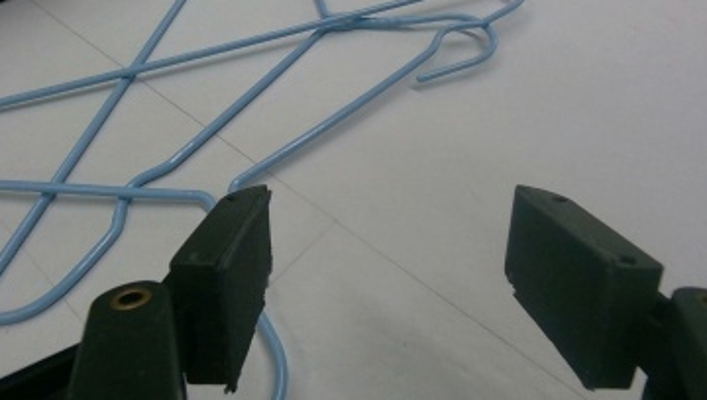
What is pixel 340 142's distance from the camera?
0.202 metres

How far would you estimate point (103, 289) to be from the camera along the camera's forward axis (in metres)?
0.161

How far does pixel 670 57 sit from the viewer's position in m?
0.233

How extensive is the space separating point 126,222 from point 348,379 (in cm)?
11.3

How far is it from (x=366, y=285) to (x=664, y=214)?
0.127 m

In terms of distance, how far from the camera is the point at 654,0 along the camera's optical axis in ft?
0.871

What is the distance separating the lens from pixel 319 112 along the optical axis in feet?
0.703

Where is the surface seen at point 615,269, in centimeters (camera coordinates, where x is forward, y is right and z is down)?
(6.8, 4.2, 1.1)

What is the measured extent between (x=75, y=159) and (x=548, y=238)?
8.07 inches

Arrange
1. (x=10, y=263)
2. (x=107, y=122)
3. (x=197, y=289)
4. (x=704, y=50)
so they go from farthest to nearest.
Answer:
(x=704, y=50)
(x=107, y=122)
(x=10, y=263)
(x=197, y=289)

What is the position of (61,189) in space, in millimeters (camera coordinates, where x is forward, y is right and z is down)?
(185, -128, -5)

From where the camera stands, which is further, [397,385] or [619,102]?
[619,102]

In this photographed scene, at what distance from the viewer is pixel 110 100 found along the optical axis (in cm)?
22.0

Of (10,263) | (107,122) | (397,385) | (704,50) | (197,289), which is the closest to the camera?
(197,289)

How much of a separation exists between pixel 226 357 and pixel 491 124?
174 millimetres

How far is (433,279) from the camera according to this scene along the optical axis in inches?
6.35

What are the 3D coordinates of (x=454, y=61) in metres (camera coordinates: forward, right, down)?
(0.235, 0.056, -0.077)

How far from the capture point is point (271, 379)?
0.466ft

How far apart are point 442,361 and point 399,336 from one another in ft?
0.054

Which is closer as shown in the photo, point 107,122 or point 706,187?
point 706,187

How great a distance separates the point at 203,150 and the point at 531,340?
0.526ft

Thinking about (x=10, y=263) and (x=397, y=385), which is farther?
(x=10, y=263)

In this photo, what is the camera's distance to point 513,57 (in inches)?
9.30
